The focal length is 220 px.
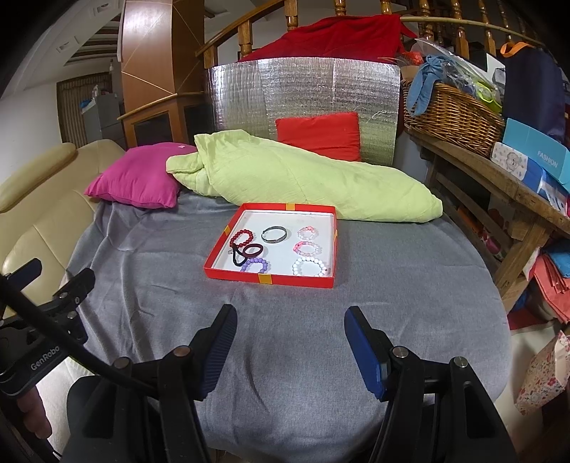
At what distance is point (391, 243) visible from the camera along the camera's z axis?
51.1 cm

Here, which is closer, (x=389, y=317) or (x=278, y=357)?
(x=278, y=357)

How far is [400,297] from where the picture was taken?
37.8cm

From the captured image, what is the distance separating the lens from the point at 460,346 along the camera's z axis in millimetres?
280

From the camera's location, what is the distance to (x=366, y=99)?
2.752ft

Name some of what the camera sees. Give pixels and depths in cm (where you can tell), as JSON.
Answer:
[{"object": "red tray", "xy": [267, 279], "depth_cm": 41.6}, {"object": "tangled dark hair ties", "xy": [246, 254]}]

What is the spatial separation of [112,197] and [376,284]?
0.879 metres

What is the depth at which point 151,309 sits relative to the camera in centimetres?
37.5

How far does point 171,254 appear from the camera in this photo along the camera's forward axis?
0.506m

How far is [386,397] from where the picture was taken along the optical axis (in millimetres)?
63

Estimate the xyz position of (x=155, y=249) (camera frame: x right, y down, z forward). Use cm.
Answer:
(-36.7, -0.4, 52.7)

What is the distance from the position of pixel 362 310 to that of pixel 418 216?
36.1cm

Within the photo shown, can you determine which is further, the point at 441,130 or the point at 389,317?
the point at 441,130

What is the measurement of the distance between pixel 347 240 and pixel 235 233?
282 millimetres

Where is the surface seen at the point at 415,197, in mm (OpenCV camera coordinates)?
(358, -151, 529)

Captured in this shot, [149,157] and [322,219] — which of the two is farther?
[149,157]

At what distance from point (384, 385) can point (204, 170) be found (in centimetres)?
69.5

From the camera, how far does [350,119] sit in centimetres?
90.5
